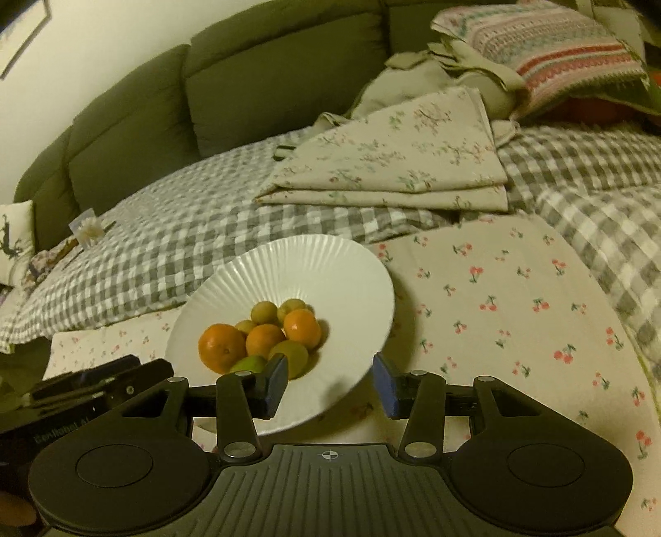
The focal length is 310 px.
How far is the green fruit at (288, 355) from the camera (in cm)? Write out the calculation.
True span ≈ 2.8 cm
Endpoints: (277, 344), (304, 370)
Apparent span = √((304 - 277)² + (370 - 344)²) = 37 px
Distance from the camera = focal length · true span / apparent span = 310 · 2.8 / 37 = 23.5 cm
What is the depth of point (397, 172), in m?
0.337
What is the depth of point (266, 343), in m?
0.238
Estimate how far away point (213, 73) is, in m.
0.656
